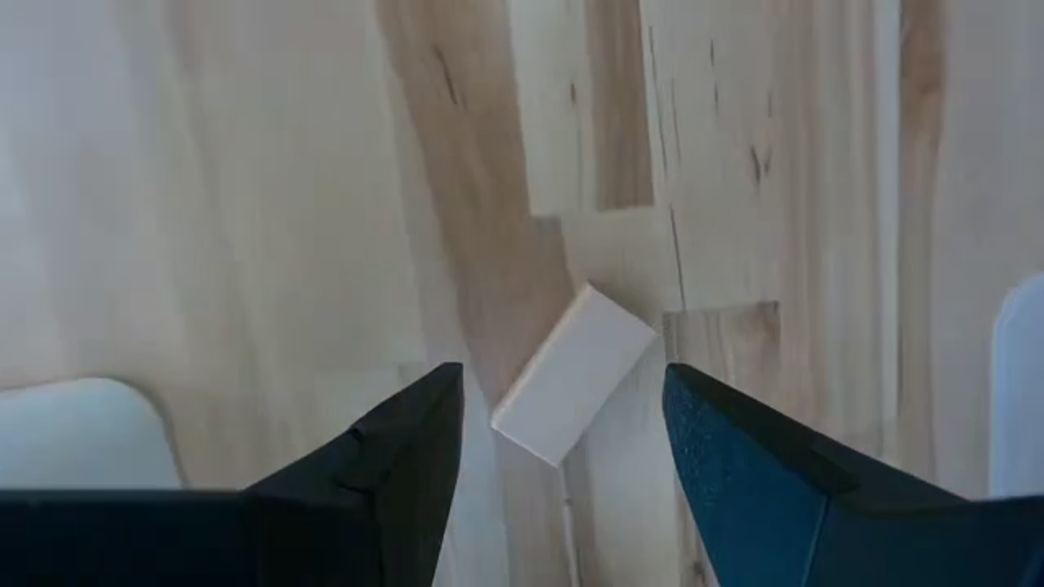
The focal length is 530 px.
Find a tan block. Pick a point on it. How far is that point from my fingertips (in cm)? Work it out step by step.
Where the fingertips would meet: at (573, 390), depth ≈ 11.0 cm
Tan block: at (573, 374), depth ≈ 18.5 cm
Ahead = object depth - fingertip depth = 18.5 - 11.0 = 7.5 cm
Right of the fingertips ≈ 0.7 cm
Down from the fingertips ≈ 0.7 cm
Distance = √(ahead² + right² + down²) = √(7.5² + 0.7² + 0.7²) = 7.6 cm
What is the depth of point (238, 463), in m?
0.203
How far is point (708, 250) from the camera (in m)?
0.192
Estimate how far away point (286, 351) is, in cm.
19.6
